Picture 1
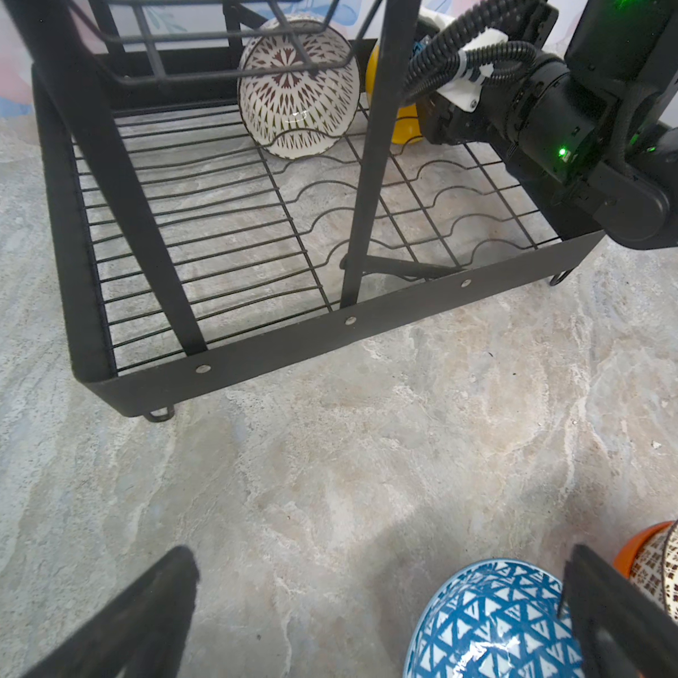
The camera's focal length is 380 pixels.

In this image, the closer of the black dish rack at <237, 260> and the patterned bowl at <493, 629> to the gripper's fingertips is the patterned bowl.
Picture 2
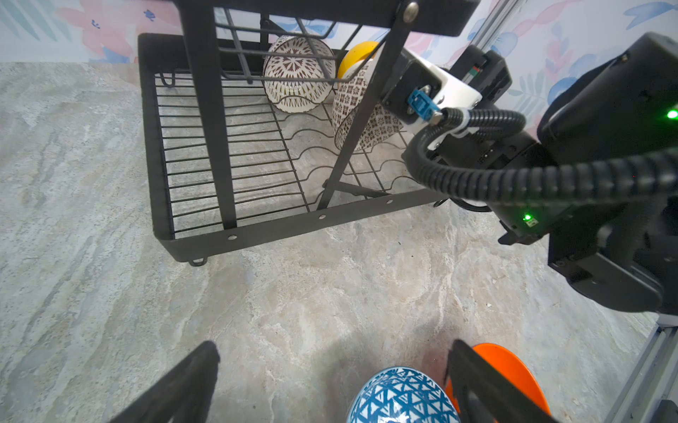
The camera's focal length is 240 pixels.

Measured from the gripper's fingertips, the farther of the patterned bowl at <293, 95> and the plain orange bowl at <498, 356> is the patterned bowl.
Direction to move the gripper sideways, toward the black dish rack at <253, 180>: left.
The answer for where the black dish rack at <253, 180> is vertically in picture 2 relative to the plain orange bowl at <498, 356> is up.
